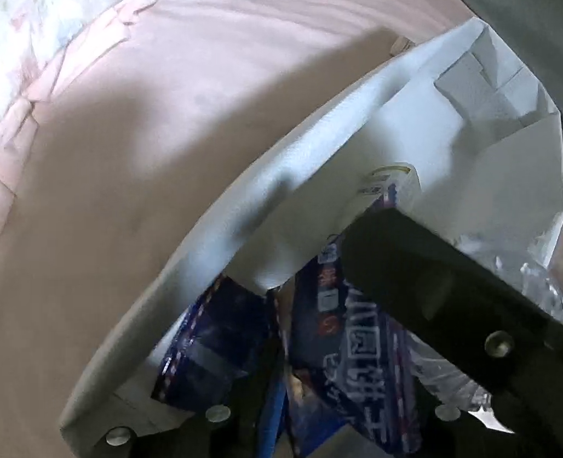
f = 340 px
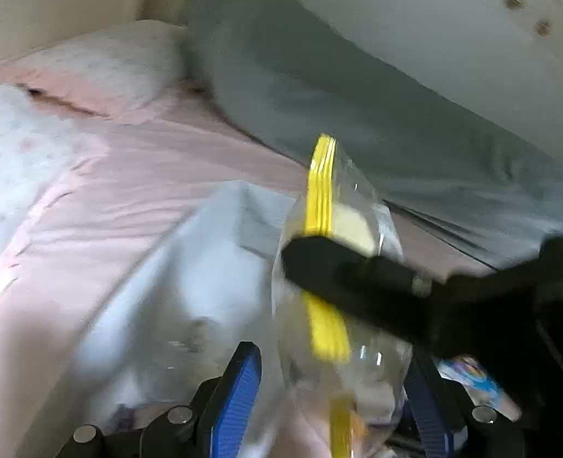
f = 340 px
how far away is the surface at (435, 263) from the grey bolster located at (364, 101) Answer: 36.1 cm
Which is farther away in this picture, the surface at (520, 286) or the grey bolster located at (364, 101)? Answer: The grey bolster located at (364, 101)
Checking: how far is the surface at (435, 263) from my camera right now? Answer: 53.9 cm
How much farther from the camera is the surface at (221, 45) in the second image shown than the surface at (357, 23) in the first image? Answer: 35.7 cm
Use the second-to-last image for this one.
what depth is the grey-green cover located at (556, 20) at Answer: 33.1 cm
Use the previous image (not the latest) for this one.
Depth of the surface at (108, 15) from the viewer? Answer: 19.5 cm
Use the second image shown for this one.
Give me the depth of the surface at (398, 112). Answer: 69.2 cm
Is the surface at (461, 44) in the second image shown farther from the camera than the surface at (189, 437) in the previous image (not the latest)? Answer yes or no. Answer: Yes
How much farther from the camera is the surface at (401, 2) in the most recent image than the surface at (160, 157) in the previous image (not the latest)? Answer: 70.7 cm
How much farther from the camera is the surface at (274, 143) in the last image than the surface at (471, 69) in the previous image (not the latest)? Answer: 42.1 cm
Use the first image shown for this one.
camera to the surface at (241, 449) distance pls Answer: 6.5 cm
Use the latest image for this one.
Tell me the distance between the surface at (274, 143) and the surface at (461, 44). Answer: 85.7 cm
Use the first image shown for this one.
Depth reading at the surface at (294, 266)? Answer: 19.3 cm
